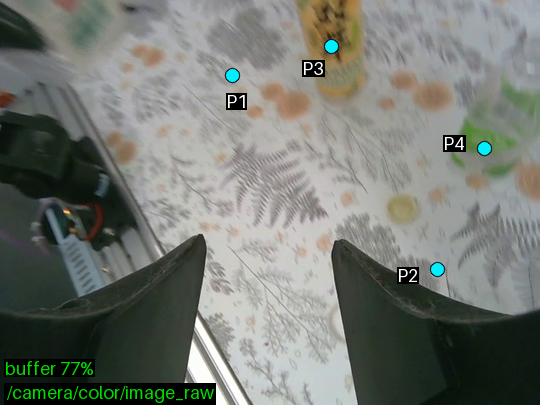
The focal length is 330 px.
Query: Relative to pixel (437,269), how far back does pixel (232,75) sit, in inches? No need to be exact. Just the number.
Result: 7
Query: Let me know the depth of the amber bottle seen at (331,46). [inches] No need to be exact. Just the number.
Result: 13
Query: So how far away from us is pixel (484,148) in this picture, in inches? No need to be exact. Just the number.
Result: 11
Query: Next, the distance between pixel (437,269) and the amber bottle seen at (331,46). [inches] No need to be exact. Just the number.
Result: 10
